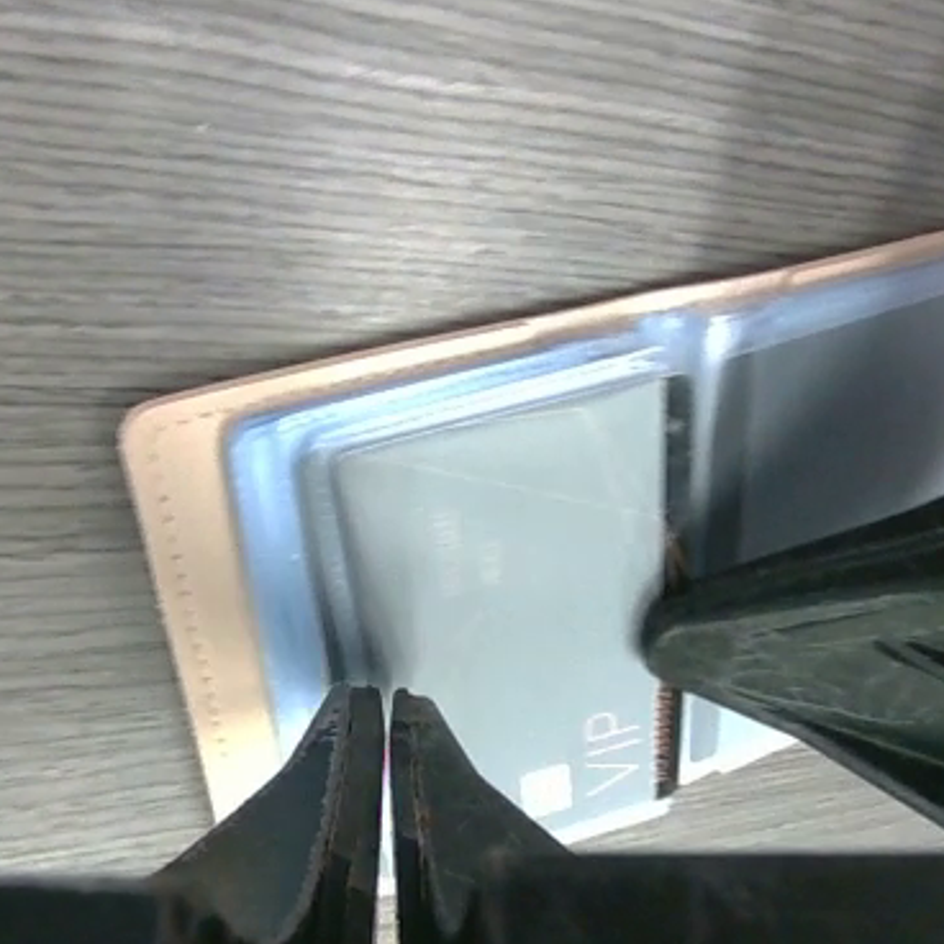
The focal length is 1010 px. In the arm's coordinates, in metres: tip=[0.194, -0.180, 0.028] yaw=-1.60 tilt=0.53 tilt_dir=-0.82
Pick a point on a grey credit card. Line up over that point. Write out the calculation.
Grey credit card: at (496, 570)
Going straight down, the gripper lands at: (357, 677)
Gap right in the picture: about 0.023 m
Gap up in the picture: about 0.015 m
Picture right, in the arm's axes = (cos(yaw), sin(yaw)) = (cos(-1.60), sin(-1.60)) = (-0.029, -1.000)
Picture up, in the arm's axes = (-sin(yaw), cos(yaw)) = (1.000, -0.029)
Move = gap right * picture right + gap up * picture up = 0.023 * (-0.029, -1.000) + 0.015 * (1.000, -0.029) = (0.014, -0.023) m
Goal = tip + move = (0.194, -0.180) + (0.014, -0.023) = (0.208, -0.203) m
Length of the move = sqrt(0.014^2 + (-0.023)^2) = 0.027 m
Already lined up (within 0.02 m)? 0.027 >= 0.02, so no
